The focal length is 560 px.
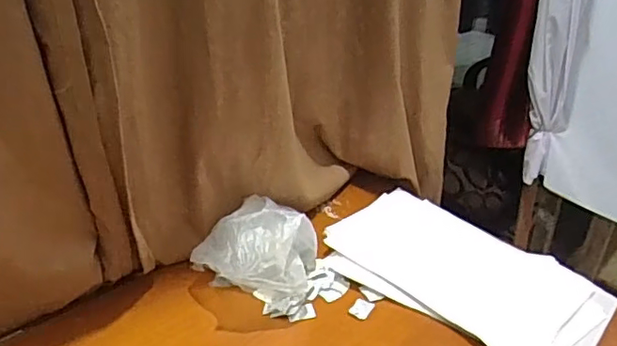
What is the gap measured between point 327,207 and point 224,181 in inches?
10.80

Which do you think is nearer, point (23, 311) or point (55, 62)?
point (55, 62)

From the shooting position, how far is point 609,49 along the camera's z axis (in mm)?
1144

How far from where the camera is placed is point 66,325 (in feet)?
2.811

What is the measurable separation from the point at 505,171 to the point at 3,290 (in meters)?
1.642

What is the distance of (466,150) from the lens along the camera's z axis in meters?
2.089

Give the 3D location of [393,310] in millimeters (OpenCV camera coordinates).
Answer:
(133, 215, 879)

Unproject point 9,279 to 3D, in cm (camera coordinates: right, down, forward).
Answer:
(-39.8, 14.2, 75.2)

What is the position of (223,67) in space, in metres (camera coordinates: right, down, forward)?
(-0.121, -0.150, 0.802)

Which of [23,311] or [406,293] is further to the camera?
[406,293]

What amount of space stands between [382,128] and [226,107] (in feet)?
1.186

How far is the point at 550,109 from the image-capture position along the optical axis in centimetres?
117.8

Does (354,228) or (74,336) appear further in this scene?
(354,228)

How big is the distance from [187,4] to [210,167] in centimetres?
26.5

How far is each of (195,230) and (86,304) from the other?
20.4 cm

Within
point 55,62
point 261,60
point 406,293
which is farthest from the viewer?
point 406,293

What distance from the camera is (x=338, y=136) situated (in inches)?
45.10

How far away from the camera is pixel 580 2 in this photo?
1.053 metres

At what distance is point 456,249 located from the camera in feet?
3.254

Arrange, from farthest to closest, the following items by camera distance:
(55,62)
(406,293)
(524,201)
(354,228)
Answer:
(524,201) → (354,228) → (406,293) → (55,62)

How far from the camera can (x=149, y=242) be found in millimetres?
915

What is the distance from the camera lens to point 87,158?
74.4 cm

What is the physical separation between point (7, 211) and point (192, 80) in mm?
292
